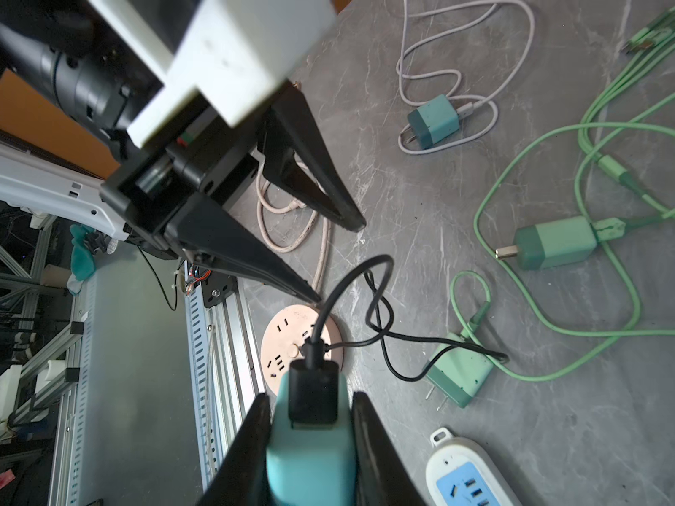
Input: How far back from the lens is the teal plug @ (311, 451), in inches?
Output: 2.7 inches.
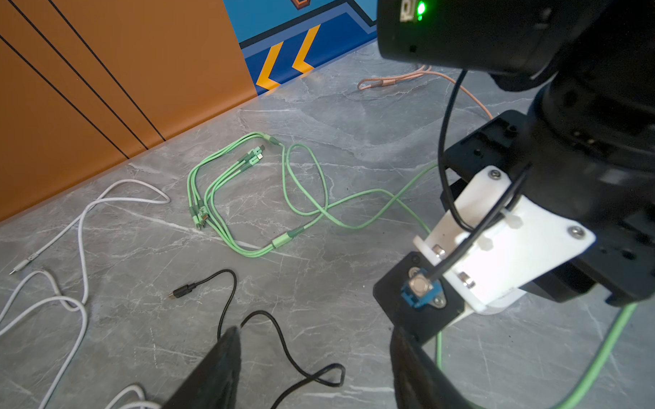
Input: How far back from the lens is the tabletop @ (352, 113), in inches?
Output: 15.8 inches.
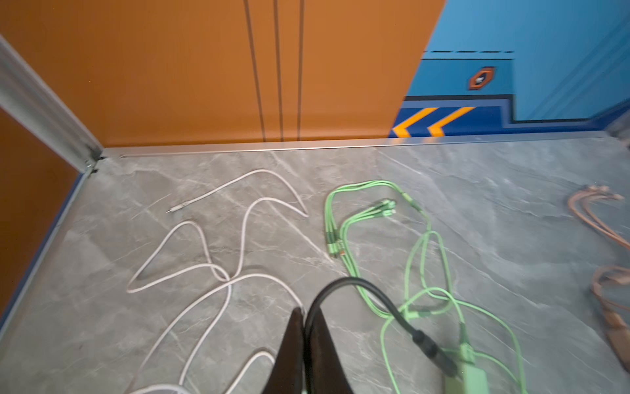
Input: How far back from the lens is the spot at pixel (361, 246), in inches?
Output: 13.4 inches.
